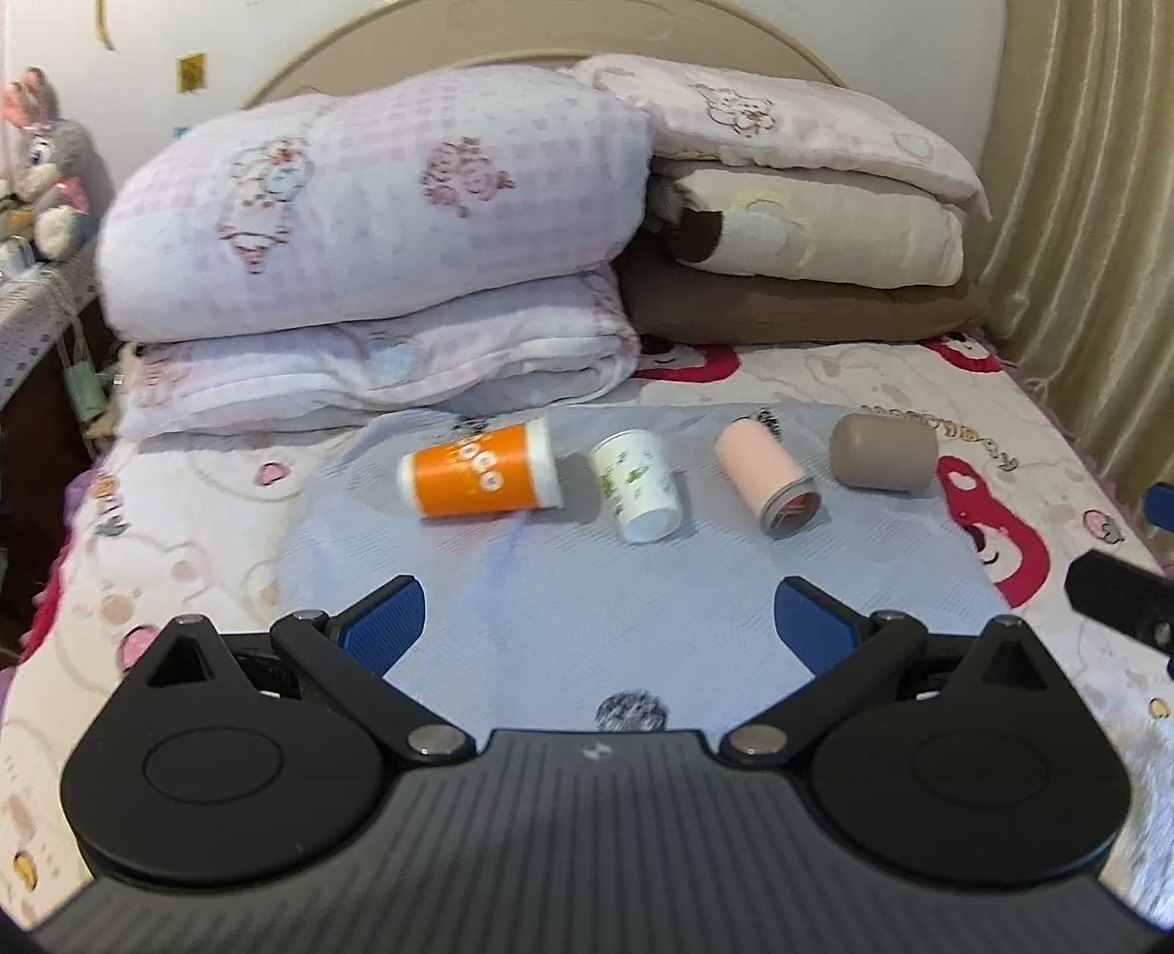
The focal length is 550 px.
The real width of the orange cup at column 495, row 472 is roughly 6.7 cm.
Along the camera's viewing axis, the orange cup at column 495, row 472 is 44.7 cm out.
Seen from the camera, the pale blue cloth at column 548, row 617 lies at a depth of 41.6 cm.
